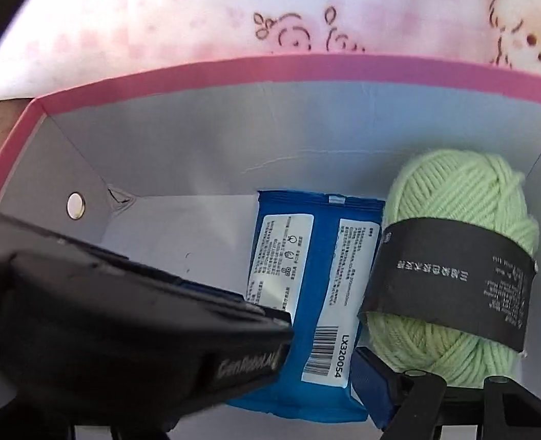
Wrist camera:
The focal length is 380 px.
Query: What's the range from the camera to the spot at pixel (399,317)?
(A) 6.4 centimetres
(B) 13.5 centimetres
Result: (B)
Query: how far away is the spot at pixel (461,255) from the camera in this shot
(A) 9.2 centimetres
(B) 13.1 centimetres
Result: (B)
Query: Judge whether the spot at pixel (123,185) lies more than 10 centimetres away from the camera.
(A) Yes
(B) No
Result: (A)
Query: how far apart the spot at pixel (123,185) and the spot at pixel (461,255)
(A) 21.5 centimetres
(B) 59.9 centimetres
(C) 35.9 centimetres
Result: (A)
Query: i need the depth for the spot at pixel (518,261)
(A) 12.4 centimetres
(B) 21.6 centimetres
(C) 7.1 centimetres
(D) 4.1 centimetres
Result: (A)
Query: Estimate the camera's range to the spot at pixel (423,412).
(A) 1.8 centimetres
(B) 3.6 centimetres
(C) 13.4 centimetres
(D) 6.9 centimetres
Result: (D)
